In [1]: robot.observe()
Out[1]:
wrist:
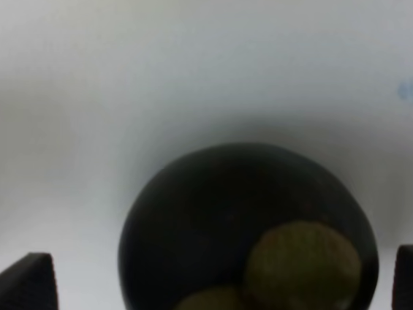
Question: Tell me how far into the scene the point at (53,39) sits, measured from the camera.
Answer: Around 0.136 m.

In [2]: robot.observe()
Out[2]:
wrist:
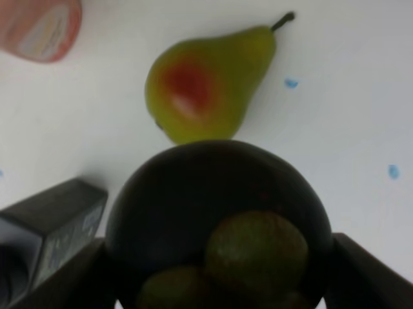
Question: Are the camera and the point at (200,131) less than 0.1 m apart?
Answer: No

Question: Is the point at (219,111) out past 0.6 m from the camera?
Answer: No

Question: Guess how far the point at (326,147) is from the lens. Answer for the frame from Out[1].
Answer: The camera is 0.129 m from the point at (326,147).

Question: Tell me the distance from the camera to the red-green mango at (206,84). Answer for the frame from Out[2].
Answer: That's 0.239 m.

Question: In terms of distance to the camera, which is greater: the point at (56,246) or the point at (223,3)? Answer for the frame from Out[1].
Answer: The point at (56,246) is more distant.

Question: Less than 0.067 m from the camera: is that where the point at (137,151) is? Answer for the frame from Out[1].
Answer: No

